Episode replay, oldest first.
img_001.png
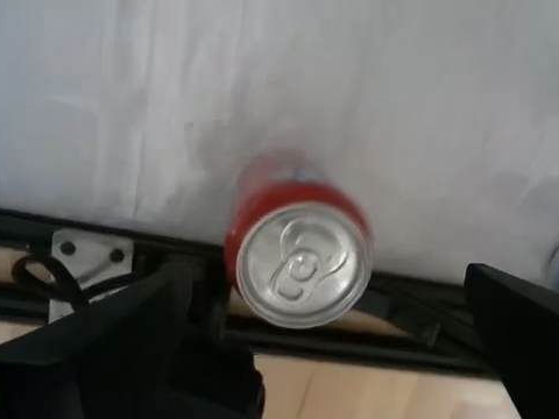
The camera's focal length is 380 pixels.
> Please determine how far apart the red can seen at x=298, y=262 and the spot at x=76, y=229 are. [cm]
16.8 cm
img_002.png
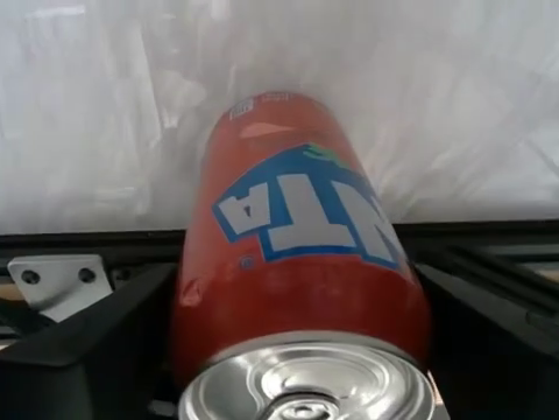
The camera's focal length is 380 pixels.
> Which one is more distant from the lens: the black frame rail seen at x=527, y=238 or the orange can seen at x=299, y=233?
the black frame rail
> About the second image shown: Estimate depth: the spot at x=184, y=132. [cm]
17.4 cm
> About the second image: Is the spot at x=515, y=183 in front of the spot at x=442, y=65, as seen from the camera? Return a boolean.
false
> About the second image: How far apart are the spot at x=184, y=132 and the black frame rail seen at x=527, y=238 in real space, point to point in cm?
18.6 cm
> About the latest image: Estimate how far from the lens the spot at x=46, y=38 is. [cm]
14.7 cm
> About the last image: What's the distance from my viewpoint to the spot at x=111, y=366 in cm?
6.7 cm
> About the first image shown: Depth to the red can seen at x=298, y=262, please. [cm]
15.9 cm
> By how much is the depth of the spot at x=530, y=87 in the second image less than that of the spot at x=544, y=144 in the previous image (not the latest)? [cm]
9.8 cm
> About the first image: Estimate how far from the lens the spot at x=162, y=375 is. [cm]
9.1 cm
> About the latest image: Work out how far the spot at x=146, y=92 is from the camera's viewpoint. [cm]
16.2 cm
